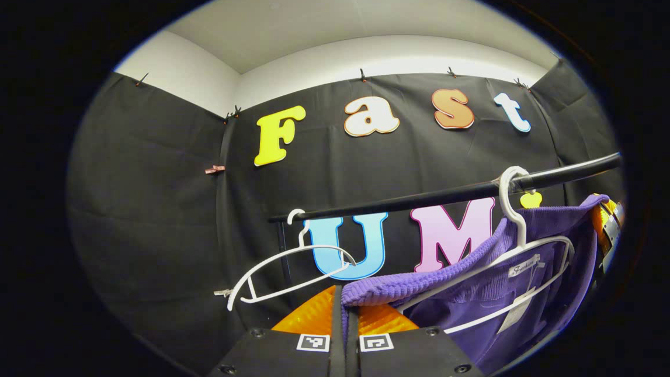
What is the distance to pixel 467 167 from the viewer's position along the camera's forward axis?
1.958 ft

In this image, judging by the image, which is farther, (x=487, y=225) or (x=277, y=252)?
(x=277, y=252)

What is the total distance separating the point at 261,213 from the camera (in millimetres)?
800

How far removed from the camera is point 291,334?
0.190 ft

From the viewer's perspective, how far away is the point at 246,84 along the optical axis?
49.47 inches

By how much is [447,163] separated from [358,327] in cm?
72.1

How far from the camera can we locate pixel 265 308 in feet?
2.37

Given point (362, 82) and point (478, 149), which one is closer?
point (478, 149)

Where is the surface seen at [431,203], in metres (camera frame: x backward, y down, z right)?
(-0.184, 0.018, 0.106)

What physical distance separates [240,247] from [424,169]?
927 mm

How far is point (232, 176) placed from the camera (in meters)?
0.88

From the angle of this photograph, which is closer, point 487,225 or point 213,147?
point 487,225

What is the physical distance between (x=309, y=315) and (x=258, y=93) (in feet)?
4.86

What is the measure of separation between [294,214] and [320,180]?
39.3 cm

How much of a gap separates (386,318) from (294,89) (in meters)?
1.25

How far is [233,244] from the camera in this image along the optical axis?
816 millimetres

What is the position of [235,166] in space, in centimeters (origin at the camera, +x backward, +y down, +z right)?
(-88.9, -13.6, -53.2)

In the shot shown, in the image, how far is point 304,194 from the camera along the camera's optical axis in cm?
76.4

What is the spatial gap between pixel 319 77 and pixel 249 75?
0.92 m

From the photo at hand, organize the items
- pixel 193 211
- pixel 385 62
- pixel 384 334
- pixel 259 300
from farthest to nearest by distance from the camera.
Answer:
pixel 385 62 → pixel 193 211 → pixel 259 300 → pixel 384 334

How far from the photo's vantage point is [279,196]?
2.593 feet

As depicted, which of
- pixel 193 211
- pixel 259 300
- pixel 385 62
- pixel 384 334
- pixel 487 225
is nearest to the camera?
pixel 384 334

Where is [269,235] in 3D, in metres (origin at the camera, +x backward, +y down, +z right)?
(-0.773, 0.233, -0.294)
